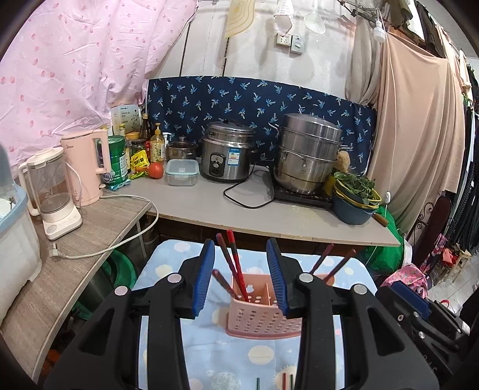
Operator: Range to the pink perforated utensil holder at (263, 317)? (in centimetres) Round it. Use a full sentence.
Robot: In camera coordinates, the pink perforated utensil holder at (263, 317) has a depth of 25 cm.
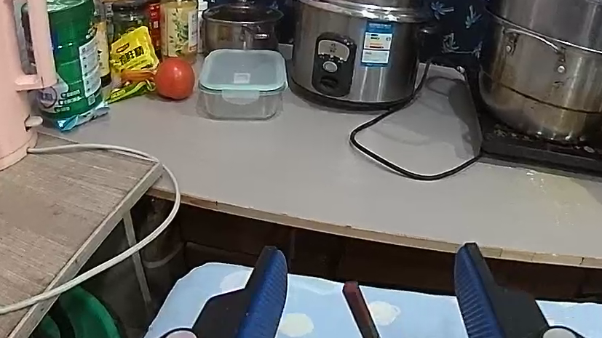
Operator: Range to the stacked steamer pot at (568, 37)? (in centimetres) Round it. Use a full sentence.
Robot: In camera coordinates, the stacked steamer pot at (568, 37) has a depth of 62 cm.
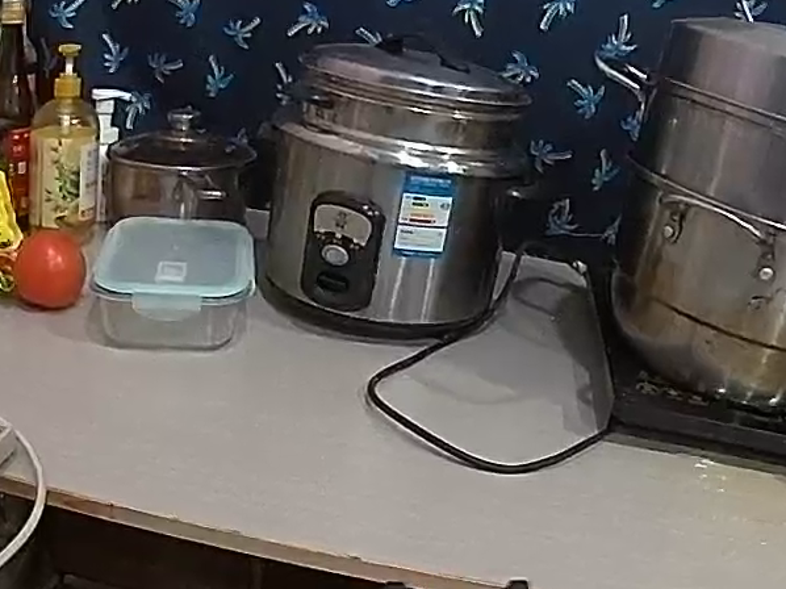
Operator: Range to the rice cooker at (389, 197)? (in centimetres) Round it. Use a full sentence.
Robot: In camera coordinates, the rice cooker at (389, 197) has a depth of 71 cm.
